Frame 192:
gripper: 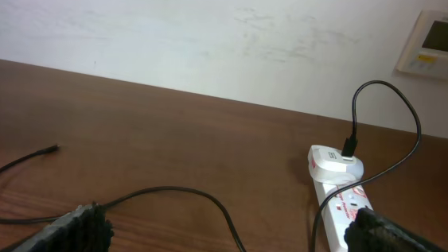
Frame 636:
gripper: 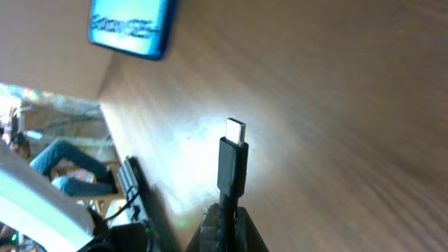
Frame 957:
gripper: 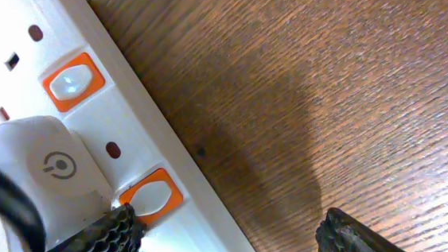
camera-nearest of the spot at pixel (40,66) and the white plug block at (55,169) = the white plug block at (55,169)
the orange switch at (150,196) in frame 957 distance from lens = 98 millimeters
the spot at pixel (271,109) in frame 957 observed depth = 102 millimeters
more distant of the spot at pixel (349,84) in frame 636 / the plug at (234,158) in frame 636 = the spot at pixel (349,84) in frame 636
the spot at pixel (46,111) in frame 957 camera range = 103 millimeters
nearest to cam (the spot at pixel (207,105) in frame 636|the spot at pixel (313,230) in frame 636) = the spot at pixel (313,230) in frame 636
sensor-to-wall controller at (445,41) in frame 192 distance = 506 millimeters
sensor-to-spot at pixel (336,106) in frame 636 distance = 291 millimeters
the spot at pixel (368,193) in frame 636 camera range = 257 millimeters
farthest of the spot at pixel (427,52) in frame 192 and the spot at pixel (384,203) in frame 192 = the spot at pixel (427,52) in frame 192
